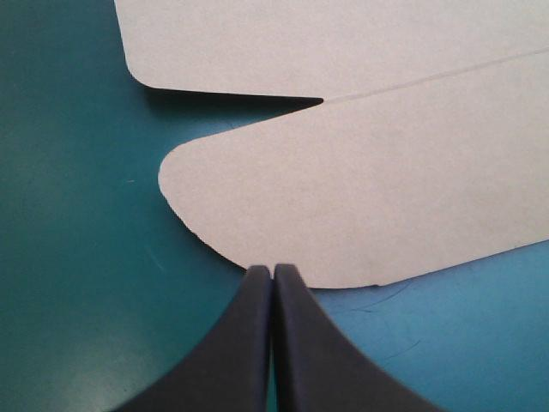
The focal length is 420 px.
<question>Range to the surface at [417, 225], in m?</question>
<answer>I'd estimate 0.216 metres.</answer>
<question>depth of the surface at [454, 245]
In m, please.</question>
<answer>Around 0.213 metres.</answer>
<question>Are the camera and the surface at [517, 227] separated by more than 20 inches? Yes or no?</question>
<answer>no</answer>
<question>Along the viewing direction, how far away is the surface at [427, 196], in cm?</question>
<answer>Estimated at 22.0 centimetres.</answer>
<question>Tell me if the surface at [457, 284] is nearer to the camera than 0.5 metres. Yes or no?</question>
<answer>yes</answer>
